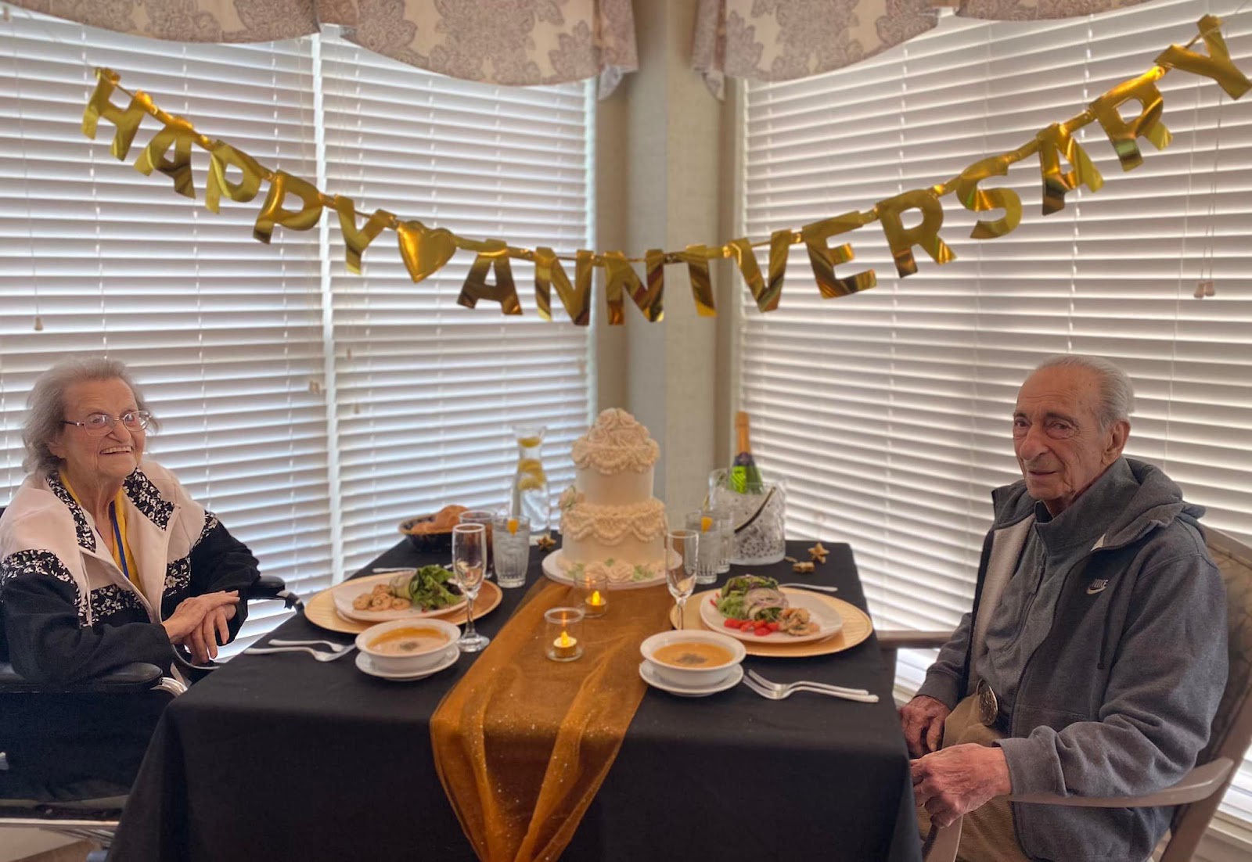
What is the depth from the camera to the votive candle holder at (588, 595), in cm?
169.6
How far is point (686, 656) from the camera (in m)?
1.449
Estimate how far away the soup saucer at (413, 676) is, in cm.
144.9
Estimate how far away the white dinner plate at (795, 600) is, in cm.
165.5
